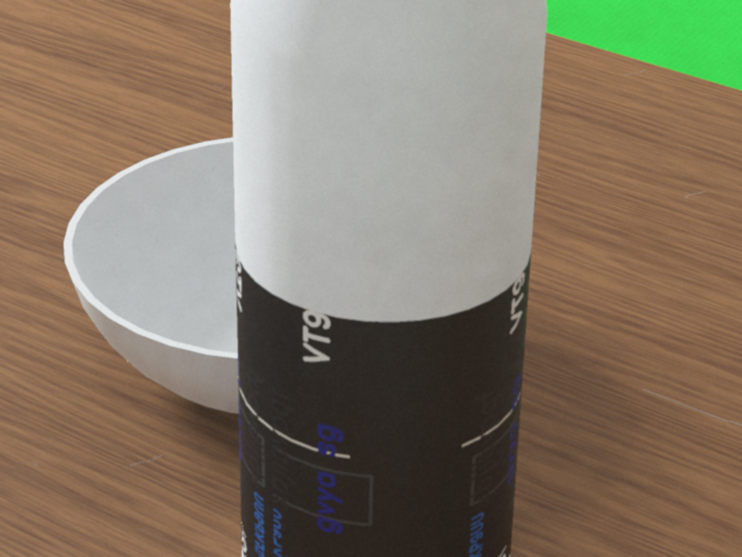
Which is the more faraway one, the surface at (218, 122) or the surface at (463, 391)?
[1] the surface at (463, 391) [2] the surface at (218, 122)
2
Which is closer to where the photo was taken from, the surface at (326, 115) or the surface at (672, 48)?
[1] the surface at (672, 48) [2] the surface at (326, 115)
2
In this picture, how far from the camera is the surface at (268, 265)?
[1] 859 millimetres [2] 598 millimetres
2
